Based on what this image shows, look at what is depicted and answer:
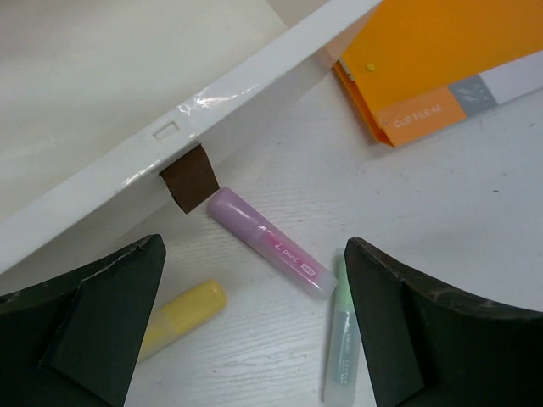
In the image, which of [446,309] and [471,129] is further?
[471,129]

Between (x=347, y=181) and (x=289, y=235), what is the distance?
0.235 feet

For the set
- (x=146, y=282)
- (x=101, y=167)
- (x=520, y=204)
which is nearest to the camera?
(x=101, y=167)

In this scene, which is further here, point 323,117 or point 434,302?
point 323,117

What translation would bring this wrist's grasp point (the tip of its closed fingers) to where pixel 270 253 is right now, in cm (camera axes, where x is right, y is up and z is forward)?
(0.9, -1.9, 10.5)

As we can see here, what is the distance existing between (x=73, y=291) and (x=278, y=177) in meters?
0.209

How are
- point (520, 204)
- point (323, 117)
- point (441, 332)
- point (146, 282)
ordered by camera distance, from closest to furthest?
point (441, 332), point (146, 282), point (323, 117), point (520, 204)

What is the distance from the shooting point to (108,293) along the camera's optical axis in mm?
100

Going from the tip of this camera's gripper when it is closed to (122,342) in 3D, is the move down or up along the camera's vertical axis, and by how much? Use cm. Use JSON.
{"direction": "down", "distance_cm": 2.8}

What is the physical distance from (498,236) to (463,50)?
18.2cm

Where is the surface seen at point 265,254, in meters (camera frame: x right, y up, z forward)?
(0.000, -0.037, 0.258)

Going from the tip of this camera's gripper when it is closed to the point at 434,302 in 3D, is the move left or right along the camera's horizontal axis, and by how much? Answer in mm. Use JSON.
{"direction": "right", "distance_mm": 44}

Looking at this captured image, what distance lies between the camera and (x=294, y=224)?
0.903 feet

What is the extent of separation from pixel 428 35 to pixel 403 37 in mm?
28

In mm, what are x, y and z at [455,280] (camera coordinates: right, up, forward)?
(170, -66, 296)

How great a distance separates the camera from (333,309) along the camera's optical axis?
26.9 cm

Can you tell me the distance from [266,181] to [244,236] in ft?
0.169

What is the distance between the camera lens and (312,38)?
13.4 cm

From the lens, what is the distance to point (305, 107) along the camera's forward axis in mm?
295

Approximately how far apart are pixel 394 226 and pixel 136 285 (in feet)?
0.775

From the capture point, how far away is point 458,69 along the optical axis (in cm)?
31.1

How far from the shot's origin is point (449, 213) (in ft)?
1.005

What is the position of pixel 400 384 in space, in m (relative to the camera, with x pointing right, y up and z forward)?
(0.037, -0.048, 0.089)

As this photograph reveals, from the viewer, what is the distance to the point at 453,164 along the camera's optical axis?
317 mm

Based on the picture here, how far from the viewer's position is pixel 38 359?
0.230 ft

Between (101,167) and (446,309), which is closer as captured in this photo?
(446,309)

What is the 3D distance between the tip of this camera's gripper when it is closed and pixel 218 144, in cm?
5.0
